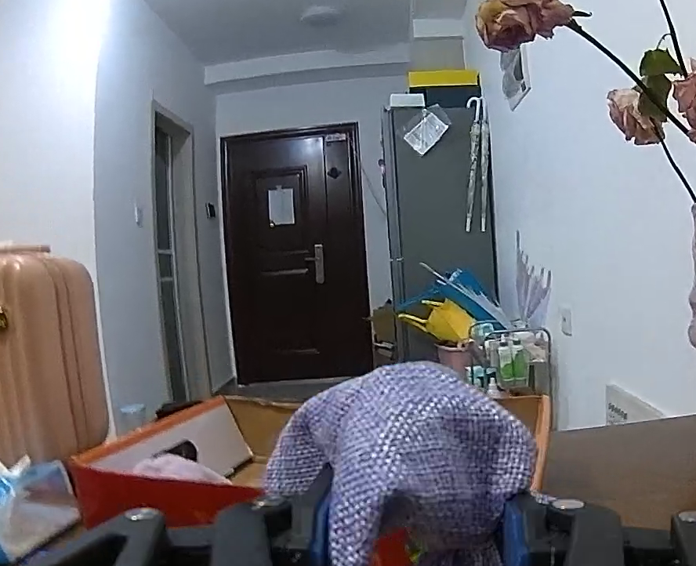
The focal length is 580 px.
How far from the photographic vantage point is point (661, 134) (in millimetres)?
536

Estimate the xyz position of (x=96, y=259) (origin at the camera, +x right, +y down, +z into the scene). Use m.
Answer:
(-1.238, -0.133, 2.688)

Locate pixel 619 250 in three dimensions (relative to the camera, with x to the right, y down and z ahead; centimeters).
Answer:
(66.6, -9.1, 133.3)

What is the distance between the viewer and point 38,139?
2671mm

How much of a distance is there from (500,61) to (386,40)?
85.63 inches

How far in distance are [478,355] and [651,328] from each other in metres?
1.086

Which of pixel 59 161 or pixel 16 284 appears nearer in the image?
pixel 16 284

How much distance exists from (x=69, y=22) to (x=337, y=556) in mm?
3321

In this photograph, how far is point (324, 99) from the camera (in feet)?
15.644

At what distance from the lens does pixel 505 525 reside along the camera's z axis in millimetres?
106

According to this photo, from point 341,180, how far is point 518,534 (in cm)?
481.6

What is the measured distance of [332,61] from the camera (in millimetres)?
4493

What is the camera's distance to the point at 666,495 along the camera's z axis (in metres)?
0.386

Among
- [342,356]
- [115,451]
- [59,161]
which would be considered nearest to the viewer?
[115,451]

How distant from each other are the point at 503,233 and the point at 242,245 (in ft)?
8.816

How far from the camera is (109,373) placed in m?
2.724

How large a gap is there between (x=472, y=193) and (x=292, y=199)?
215.9 centimetres

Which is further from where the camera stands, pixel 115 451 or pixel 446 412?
pixel 115 451

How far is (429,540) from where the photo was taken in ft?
0.357

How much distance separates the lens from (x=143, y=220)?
3.322 m

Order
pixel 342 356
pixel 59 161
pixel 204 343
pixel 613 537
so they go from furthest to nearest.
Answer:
pixel 342 356, pixel 204 343, pixel 59 161, pixel 613 537

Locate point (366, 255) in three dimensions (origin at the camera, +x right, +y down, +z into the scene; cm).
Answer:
(15.0, -22.3, 483.5)

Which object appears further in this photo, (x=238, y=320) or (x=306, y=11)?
(x=238, y=320)
